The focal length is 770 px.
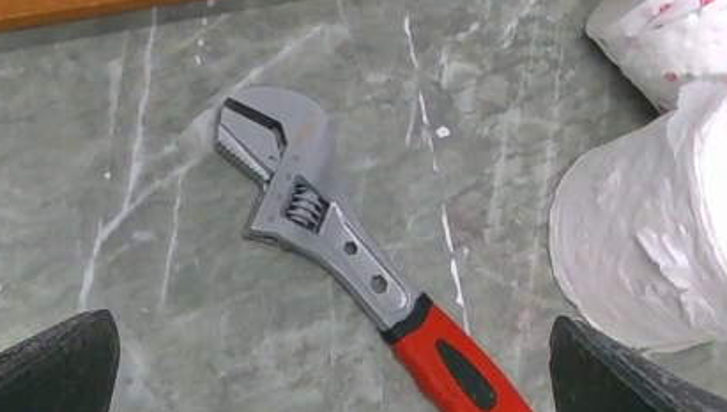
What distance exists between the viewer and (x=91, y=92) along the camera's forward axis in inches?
12.65

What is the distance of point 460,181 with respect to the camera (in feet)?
1.27

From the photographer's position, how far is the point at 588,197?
0.38 meters

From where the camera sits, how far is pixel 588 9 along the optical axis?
1.485 ft

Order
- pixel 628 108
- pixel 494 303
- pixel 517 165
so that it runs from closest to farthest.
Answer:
pixel 494 303 → pixel 517 165 → pixel 628 108

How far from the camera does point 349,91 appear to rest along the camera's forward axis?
0.37 meters

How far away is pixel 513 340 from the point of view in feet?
1.24

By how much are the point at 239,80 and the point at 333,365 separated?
13.5 centimetres

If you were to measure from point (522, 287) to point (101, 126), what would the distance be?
21.5 centimetres

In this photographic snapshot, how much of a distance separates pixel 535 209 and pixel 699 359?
0.434ft

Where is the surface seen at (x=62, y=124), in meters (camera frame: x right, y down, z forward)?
(-0.123, -0.033, 0.313)

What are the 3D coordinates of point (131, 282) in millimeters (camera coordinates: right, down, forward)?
(-94, 31, 309)

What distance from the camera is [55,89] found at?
1.035 ft

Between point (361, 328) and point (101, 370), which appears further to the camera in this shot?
point (361, 328)

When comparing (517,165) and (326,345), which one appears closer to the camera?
(326,345)

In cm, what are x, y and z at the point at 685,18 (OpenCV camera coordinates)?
(15.5, -9.0, 37.2)

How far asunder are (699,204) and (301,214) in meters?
0.17

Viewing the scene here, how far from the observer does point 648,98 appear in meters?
0.43

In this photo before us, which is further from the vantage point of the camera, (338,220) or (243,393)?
(338,220)

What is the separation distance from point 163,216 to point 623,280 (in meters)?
0.21

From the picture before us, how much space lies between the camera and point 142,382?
301mm

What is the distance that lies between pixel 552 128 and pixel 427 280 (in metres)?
0.12

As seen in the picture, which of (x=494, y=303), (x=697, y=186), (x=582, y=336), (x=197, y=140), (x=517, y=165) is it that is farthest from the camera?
(x=517, y=165)
